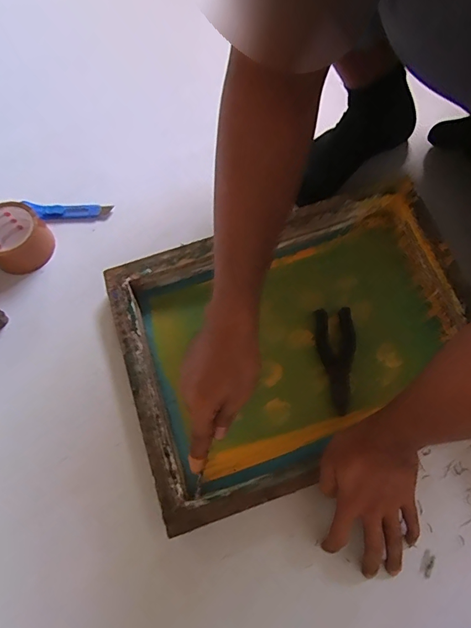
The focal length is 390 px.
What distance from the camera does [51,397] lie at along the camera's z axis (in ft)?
1.794

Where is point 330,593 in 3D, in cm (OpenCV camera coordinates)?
(11.0, 32.3, 40.6)

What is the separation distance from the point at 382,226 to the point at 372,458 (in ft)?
1.131

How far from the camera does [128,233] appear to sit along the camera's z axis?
25.95 inches

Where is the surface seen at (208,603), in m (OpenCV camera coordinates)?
(-0.031, 0.341, 0.420)

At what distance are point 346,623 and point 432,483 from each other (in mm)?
191

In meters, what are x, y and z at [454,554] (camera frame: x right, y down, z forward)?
(0.256, 0.280, 0.405)

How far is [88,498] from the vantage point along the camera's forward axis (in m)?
0.478

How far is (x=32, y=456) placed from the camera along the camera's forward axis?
0.501 meters

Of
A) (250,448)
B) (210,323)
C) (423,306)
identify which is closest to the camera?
(210,323)

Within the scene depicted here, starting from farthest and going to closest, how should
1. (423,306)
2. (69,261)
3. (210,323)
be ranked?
(69,261), (423,306), (210,323)

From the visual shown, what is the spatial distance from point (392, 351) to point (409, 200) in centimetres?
22.4

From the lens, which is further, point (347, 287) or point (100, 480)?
point (347, 287)

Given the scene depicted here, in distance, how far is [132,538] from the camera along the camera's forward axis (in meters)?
0.459

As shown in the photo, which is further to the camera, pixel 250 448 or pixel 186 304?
pixel 186 304

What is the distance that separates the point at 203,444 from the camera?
413 millimetres

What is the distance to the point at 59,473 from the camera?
48.8 cm

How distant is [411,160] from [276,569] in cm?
64.8

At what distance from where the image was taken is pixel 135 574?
438mm

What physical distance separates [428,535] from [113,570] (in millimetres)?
379

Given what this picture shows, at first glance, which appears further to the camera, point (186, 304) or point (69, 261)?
point (69, 261)

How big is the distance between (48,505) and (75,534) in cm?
4.9

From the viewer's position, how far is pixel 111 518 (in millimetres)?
471
